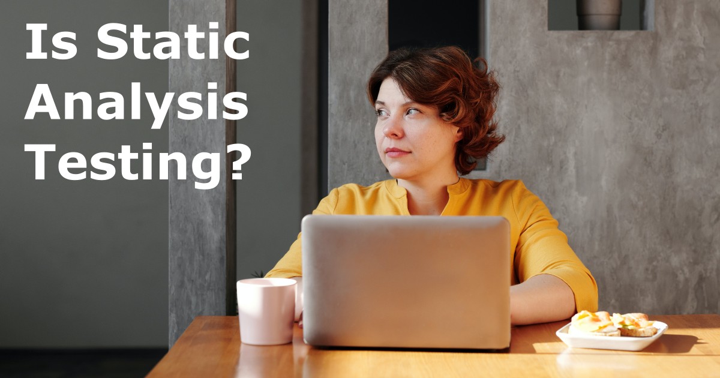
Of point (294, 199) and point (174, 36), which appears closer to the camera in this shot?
point (174, 36)

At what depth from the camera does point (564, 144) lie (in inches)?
94.7

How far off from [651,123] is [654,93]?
0.10 metres

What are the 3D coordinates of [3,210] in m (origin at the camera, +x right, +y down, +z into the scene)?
(-2.36, 0.14, 4.67)

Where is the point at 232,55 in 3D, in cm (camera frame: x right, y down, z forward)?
(-43, -45, 240)

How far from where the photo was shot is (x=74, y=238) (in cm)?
471

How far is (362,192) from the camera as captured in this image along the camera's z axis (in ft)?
6.77

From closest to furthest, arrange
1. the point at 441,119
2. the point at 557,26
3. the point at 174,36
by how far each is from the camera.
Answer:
the point at 441,119, the point at 174,36, the point at 557,26

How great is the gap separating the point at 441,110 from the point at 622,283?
3.20 feet

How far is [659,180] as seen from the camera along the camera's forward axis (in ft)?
7.86

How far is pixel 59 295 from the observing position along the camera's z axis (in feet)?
15.5

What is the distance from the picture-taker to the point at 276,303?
4.10ft

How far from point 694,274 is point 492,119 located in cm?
87

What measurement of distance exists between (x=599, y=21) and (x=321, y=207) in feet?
4.07

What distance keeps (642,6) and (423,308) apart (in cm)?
184

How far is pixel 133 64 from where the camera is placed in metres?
4.74

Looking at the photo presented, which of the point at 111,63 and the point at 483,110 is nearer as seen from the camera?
the point at 483,110

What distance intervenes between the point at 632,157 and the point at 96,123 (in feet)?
11.7

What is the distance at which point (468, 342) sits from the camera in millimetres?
1171

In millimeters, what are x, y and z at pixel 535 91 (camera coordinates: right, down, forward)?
(597, -332, 2398)

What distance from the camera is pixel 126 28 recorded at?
188 inches

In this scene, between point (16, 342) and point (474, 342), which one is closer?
point (474, 342)

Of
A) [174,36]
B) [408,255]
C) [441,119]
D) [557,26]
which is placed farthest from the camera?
[557,26]
